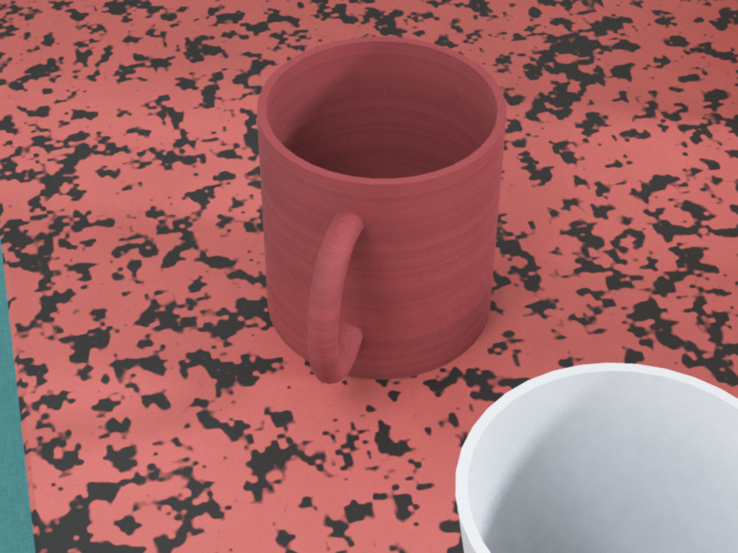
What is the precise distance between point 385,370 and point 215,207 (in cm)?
11.7

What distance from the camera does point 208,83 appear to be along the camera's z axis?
0.662 m

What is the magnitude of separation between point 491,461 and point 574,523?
2.02 inches

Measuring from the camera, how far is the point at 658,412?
40.5 centimetres

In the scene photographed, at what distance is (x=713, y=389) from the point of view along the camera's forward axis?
1.296 feet

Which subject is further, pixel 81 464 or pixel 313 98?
pixel 313 98

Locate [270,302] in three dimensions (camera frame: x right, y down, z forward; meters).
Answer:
(-0.036, 0.009, 0.544)

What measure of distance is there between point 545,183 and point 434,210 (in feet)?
0.463

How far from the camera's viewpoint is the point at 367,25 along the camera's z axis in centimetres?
69.7

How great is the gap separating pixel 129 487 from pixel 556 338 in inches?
6.46

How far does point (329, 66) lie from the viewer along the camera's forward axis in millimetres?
530

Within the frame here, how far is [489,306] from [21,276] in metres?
0.178

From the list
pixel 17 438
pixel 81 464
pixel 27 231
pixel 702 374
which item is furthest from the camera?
pixel 17 438

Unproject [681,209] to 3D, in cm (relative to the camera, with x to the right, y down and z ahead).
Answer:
(12.6, -2.7, 60.0)

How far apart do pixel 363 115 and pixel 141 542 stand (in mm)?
177

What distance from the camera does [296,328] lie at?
1.736 ft

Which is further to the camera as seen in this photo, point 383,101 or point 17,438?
point 17,438

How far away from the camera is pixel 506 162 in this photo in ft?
2.039

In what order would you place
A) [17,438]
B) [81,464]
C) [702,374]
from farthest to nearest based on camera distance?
[17,438] → [702,374] → [81,464]

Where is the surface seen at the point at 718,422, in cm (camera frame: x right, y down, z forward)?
(9.3, 3.9, 39.7)

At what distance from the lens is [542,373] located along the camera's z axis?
1.746 feet

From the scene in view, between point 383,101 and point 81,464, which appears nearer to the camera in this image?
point 81,464

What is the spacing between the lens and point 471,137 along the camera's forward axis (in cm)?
53.5
